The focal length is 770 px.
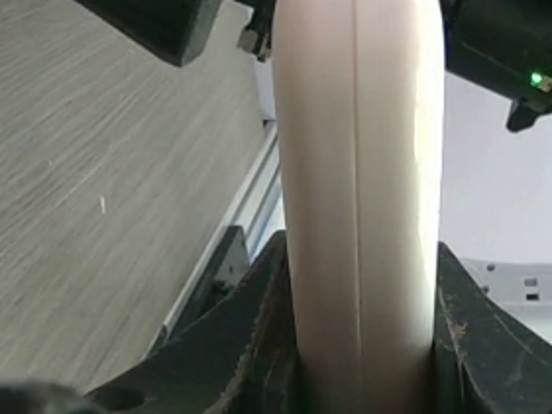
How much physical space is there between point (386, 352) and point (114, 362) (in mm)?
322

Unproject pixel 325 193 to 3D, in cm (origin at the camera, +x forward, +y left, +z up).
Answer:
(8.4, -0.5, 0.2)

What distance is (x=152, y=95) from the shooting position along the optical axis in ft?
1.497

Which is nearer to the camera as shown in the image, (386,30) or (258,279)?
(386,30)

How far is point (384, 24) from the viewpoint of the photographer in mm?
76

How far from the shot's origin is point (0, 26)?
11.91 inches

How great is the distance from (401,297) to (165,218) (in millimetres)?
392

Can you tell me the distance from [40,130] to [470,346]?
0.272 meters

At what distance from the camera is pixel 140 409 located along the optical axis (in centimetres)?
7.7

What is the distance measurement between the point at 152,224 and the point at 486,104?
41.0cm

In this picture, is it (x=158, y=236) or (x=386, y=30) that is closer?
(x=386, y=30)

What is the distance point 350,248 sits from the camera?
0.087 meters

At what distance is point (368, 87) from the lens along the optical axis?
0.076 metres

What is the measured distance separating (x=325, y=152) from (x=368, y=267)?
0.015 metres

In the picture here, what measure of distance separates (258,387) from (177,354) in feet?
0.045

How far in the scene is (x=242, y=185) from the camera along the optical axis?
0.655 metres

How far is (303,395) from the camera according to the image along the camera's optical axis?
103mm

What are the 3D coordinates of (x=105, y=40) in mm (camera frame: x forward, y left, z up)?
(395, 84, 84)

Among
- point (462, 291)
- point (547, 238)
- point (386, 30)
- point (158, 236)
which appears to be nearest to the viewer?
point (386, 30)

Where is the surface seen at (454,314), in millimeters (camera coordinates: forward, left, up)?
(103, -24, -15)

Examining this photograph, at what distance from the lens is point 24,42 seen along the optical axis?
32.0cm

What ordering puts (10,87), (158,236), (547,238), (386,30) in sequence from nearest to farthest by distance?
(386,30), (10,87), (158,236), (547,238)

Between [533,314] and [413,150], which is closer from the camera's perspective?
[413,150]
